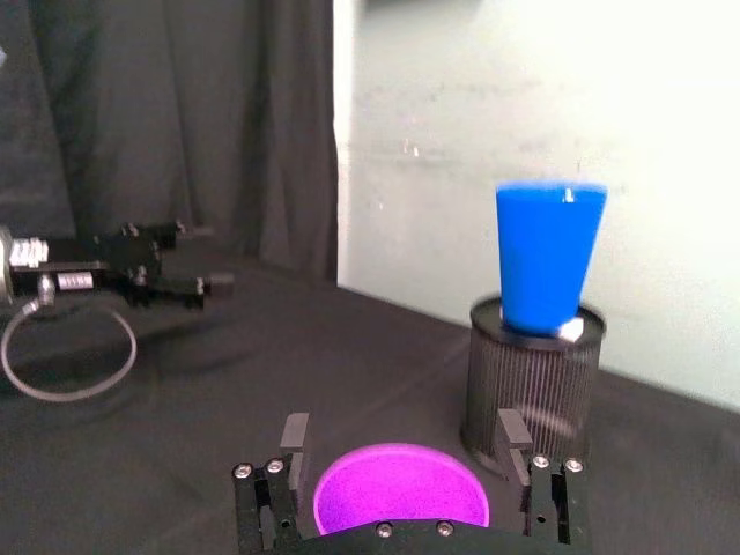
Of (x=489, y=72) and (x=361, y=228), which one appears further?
(x=361, y=228)

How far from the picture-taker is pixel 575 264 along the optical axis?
0.26 meters

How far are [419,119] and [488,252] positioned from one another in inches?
11.08

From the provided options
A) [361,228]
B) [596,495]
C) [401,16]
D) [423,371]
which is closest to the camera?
[596,495]

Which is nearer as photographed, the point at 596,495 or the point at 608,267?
the point at 596,495

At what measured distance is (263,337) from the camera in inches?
19.47

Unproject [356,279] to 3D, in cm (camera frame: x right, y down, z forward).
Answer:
(-2.8, 0.3, 106.0)

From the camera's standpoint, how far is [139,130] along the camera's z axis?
0.75 meters

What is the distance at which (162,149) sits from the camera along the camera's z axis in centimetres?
78.4

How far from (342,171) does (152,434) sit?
76.8 cm

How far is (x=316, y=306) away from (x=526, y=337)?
357mm

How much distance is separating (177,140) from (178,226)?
17.87 inches

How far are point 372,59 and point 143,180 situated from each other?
1.600 feet

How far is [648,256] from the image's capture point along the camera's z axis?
0.65 metres

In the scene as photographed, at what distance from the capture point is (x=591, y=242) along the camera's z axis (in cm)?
25.6

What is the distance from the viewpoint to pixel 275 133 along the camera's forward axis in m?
0.91

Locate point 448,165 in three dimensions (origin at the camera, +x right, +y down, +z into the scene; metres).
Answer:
(0.145, -0.206, 0.834)

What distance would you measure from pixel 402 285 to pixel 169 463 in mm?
709

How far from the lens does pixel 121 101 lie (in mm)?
726

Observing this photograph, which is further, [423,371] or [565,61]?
[565,61]

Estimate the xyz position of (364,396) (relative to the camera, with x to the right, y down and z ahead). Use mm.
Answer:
(-3, 100, 384)

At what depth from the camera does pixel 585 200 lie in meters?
0.24

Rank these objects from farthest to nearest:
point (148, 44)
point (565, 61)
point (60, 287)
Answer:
point (148, 44)
point (565, 61)
point (60, 287)
